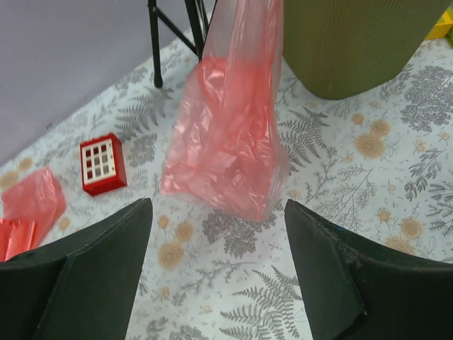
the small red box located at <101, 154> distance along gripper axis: 247 mm
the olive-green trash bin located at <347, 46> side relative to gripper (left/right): Right
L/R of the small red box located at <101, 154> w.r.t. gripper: Left
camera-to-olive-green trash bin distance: 395 mm
